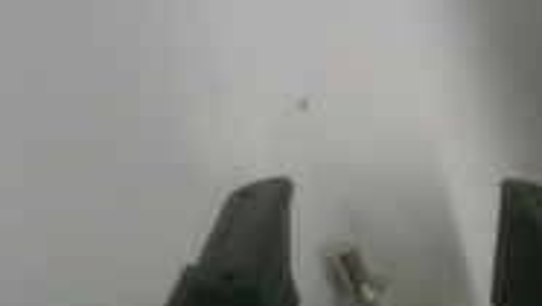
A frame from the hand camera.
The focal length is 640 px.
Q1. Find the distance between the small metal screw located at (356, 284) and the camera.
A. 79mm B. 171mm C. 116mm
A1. C

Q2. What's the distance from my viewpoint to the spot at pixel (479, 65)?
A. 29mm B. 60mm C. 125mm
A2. C

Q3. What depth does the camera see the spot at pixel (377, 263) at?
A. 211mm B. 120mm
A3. B

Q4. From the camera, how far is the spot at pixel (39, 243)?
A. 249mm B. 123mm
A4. B

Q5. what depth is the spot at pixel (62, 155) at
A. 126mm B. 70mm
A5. A

